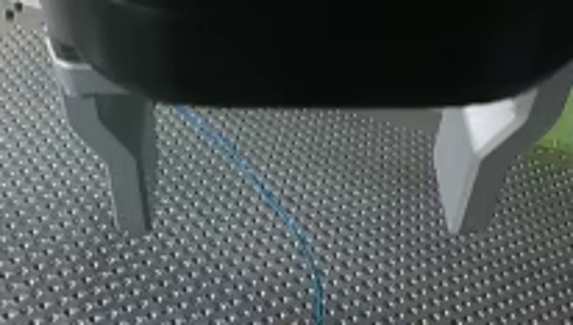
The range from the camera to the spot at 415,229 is 0.842 m.
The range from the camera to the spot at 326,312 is 0.707 m.
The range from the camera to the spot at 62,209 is 0.740 m.
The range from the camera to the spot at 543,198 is 0.953 m.
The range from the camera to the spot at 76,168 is 0.796 m.
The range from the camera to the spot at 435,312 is 0.741 m.
